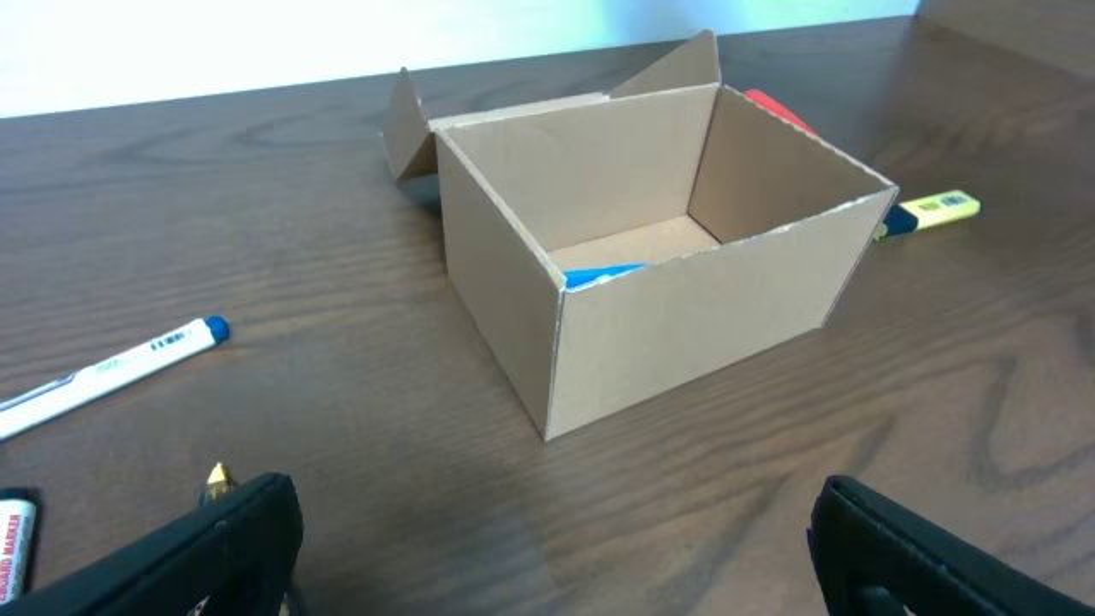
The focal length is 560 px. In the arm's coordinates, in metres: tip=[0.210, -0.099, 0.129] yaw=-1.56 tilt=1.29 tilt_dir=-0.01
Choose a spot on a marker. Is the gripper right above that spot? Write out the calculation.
Marker: at (89, 384)
Going straight down, the gripper lands: below the picture
Gap right in the picture ~ -0.211 m
Gap up in the picture ~ 0.120 m
Picture right, in the arm's axes = (cos(yaw), sin(yaw)) = (cos(-1.56), sin(-1.56)) = (0.011, -1.000)
Picture up, in the arm's axes = (-sin(yaw), cos(yaw)) = (1.000, 0.011)
Move = gap right * picture right + gap up * picture up = -0.211 * (0.011, -1.000) + 0.120 * (1.000, 0.011) = (0.118, 0.212) m
New position = tip + move = (0.210, -0.099) + (0.118, 0.212) = (0.328, 0.113) m
Length of the move = sqrt(0.118**2 + 0.212**2) = 0.243 m
Lined up (within 0.02 m)? 0.243 >= 0.02, so no
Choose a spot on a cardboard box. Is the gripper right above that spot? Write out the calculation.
Cardboard box: at (652, 173)
Going straight down, the gripper lands: below the picture
Gap right in the picture ~ 0.076 m
Gap up in the picture ~ 0.294 m
Picture right, in the arm's axes = (cos(yaw), sin(yaw)) = (cos(-1.56), sin(-1.56)) = (0.011, -1.000)
Picture up, in the arm's axes = (-sin(yaw), cos(yaw)) = (1.000, 0.011)
Move = gap right * picture right + gap up * picture up = 0.076 * (0.011, -1.000) + 0.294 * (1.000, 0.011) = (0.295, -0.073) m
New position = tip + move = (0.210, -0.099) + (0.295, -0.073) = (0.505, -0.172) m
Length of the move = sqrt(0.295**2 + (-0.073)**2) = 0.304 m
Lined up (within 0.02 m)? 0.304 >= 0.02, so no
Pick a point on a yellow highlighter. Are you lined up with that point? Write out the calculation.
Yellow highlighter: at (926, 213)
Going straight down, the gripper lands: below the picture
Gap right in the picture ~ 0.291 m
Gap up in the picture ~ 0.309 m
Picture right, in the arm's axes = (cos(yaw), sin(yaw)) = (cos(-1.56), sin(-1.56)) = (0.011, -1.000)
Picture up, in the arm's axes = (-sin(yaw), cos(yaw)) = (1.000, 0.011)
Move = gap right * picture right + gap up * picture up = 0.291 * (0.011, -1.000) + 0.309 * (1.000, 0.011) = (0.312, -0.288) m
New position = tip + move = (0.210, -0.099) + (0.312, -0.288) = (0.522, -0.387) m
Length of the move = sqrt(0.312**2 + (-0.288)**2) = 0.425 m
Lined up (within 0.02 m)? 0.425 >= 0.02, so no
